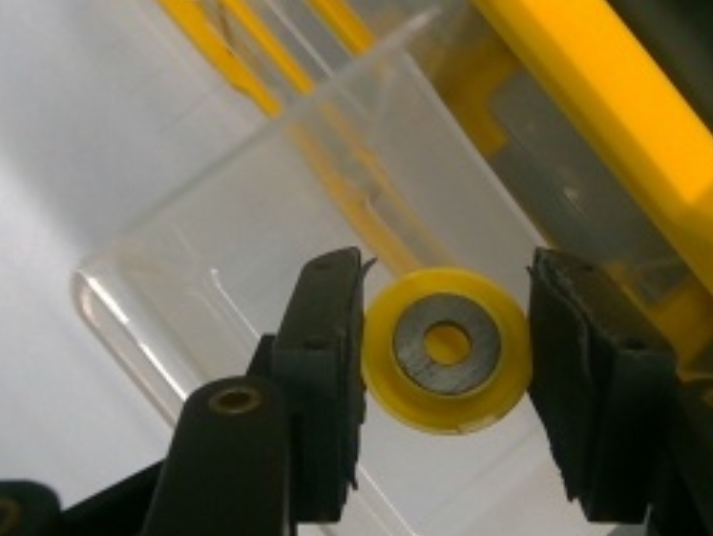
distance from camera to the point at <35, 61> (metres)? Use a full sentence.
In camera coordinates, the point at <35, 61> has a depth of 0.406 metres.
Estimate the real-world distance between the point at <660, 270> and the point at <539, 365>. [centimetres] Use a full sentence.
The segment joining the point at <660, 270> and the point at <539, 365> has a length of 14.2 centimetres.
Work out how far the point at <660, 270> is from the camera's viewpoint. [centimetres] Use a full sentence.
In camera coordinates, the point at <660, 270> has a depth of 20.7 centimetres.
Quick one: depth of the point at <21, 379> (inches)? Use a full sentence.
From where the picture was taken, the point at <21, 379> is about 15.4 inches away.
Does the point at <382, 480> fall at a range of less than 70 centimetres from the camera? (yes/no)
yes
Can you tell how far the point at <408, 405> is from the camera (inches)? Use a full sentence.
Seen from the camera, the point at <408, 405> lies at a depth of 3.4 inches.
